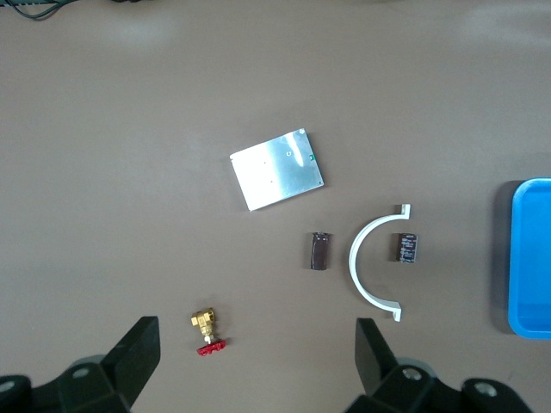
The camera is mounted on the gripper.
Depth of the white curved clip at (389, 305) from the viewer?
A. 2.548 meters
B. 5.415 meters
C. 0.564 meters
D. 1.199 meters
C
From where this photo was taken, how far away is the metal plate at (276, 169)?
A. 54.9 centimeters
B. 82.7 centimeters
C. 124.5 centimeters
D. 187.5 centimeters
A
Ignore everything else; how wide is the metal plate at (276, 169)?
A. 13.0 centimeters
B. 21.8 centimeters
A
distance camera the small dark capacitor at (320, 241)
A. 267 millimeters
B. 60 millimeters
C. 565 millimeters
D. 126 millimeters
C
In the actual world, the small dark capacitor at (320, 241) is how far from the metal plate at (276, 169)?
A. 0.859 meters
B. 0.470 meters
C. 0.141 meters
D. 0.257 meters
C
